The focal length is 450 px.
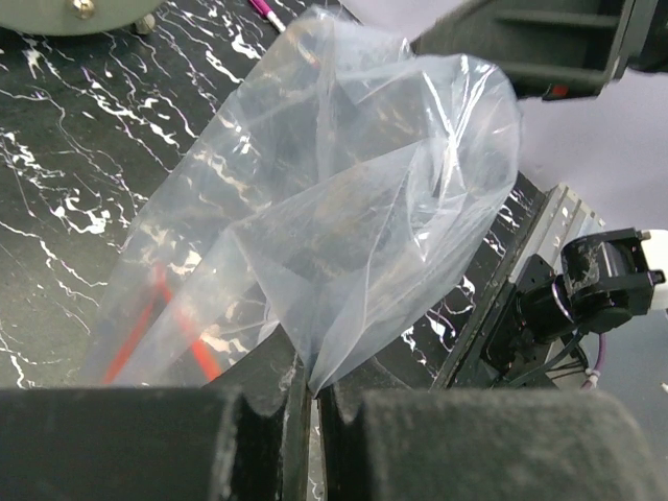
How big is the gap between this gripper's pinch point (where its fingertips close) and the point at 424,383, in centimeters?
32.0

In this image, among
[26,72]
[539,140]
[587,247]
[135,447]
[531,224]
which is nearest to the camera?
[135,447]

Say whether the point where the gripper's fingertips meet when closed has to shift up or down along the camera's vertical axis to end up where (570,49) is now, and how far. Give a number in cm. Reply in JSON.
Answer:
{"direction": "up", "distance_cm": 10.9}

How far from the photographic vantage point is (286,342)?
0.10 m

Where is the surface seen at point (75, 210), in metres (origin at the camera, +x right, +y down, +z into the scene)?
(-0.211, -0.033, 0.360)

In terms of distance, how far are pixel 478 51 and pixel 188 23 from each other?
436mm

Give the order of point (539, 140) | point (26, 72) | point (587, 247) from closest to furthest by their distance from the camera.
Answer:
point (26, 72) < point (587, 247) < point (539, 140)

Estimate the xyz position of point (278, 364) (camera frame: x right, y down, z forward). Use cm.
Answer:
(-1.1, 2.3, 9.0)

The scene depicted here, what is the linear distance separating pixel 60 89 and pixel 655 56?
0.45 metres

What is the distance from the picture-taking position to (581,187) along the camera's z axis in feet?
2.34

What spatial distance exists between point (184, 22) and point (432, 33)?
42.1 cm

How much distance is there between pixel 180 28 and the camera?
514 millimetres

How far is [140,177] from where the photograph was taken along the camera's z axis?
40.1 cm

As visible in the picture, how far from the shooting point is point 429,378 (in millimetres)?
440

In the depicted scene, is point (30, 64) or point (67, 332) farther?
point (30, 64)

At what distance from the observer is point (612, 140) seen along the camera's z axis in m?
0.65

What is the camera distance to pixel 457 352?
472mm

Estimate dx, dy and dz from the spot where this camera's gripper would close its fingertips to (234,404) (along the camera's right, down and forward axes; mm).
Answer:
(-1, -8, -113)

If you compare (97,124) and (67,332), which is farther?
(97,124)

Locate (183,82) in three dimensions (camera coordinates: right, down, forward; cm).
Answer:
(-16.1, -17.9, 47.7)

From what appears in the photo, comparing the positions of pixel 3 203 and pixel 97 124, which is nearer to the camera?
pixel 3 203

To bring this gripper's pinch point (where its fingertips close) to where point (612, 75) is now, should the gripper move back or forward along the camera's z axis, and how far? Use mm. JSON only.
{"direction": "forward", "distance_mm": 51}

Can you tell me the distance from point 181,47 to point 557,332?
52.0 centimetres

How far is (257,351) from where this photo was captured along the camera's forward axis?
0.318 ft

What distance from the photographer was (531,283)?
0.56 meters

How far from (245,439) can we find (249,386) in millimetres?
39

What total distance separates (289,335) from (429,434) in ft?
0.25
